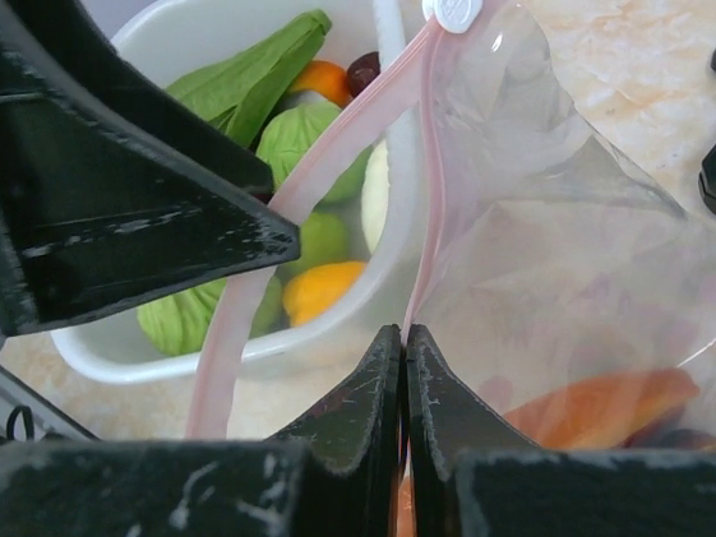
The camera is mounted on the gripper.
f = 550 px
**Question:** what is distance between the point at (360, 333) and the point at (32, 265)
In inches, please. Roughly is fine. Format: JSON
**Answer:** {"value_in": 8}

**Question:** Which is the closer of the two, the point at (121, 328) or the point at (23, 401)? Format: JSON
**Answer:** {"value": "point at (121, 328)"}

**Question:** What is the distance between the camera and the point at (292, 60) in inches? Roughly is fine. Format: JSON
**Answer:** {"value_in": 19}

**Question:** I'd like the distance from the camera to the point at (363, 47). In inches, please. Roughly is fine. Format: JSON
**Answer:** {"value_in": 20}

